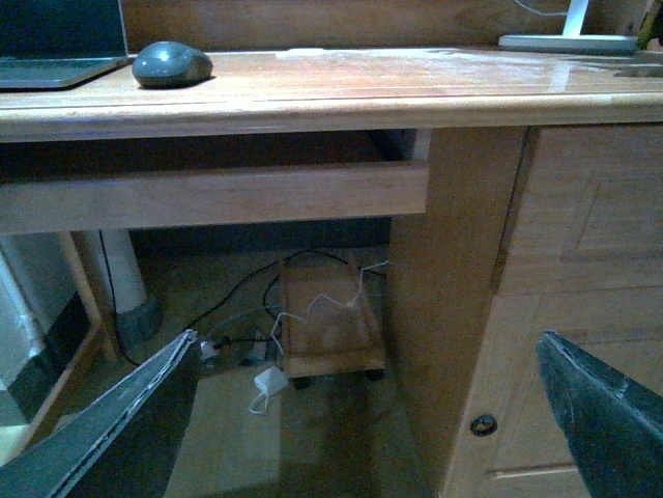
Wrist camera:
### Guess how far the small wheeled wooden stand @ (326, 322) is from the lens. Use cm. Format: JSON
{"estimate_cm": 116.4}

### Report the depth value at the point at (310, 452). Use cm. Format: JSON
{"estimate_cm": 90.3}

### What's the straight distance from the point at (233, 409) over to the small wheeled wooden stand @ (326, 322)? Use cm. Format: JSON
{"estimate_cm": 33.4}

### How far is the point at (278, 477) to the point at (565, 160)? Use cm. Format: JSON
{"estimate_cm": 79.9}

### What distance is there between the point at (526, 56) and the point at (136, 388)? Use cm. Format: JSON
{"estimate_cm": 70.1}

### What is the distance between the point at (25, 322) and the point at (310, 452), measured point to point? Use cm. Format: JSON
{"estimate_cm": 72.0}

